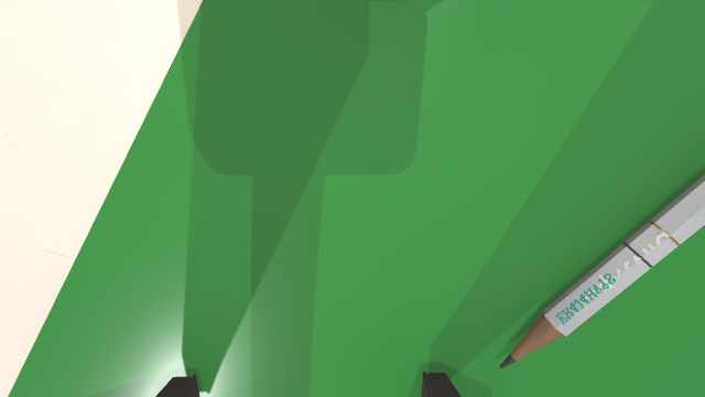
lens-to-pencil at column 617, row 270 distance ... 11 centimetres.
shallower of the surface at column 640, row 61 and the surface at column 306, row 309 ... The surface at column 640, row 61.
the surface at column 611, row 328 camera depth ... 13 centimetres.
